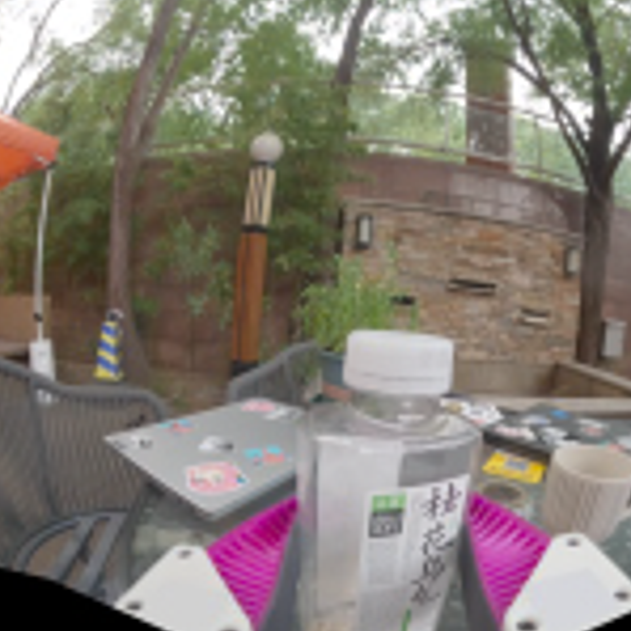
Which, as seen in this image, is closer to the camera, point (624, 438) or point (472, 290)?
point (624, 438)

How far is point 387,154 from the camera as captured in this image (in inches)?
131.85

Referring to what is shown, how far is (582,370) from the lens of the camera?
280.2cm

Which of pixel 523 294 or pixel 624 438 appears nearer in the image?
pixel 624 438

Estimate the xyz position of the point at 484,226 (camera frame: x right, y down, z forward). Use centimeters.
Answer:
(161.7, -90.8, 328.7)

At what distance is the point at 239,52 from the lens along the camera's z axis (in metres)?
2.807

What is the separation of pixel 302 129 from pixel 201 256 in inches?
53.74

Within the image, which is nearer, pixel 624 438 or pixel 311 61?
pixel 624 438

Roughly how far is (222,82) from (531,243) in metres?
3.406

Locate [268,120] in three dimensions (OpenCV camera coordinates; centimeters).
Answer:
(-46.2, -167.6, 286.0)

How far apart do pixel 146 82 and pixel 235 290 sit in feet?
7.286

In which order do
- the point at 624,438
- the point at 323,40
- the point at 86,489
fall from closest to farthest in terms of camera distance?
the point at 624,438
the point at 86,489
the point at 323,40

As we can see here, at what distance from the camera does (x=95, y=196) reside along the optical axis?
9.302 ft

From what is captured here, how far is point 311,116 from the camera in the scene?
284.7 cm

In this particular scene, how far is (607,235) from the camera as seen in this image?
294.0 centimetres

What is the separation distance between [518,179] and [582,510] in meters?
3.898

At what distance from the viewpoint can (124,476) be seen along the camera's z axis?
711 mm

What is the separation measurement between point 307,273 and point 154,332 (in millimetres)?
1600

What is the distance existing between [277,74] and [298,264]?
183.0 centimetres

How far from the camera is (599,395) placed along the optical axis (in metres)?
2.440

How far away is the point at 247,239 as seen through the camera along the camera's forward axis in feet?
8.325

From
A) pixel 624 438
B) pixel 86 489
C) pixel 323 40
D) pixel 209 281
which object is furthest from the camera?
pixel 323 40

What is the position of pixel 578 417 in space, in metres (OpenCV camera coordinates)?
(0.482, 0.183, 0.541)
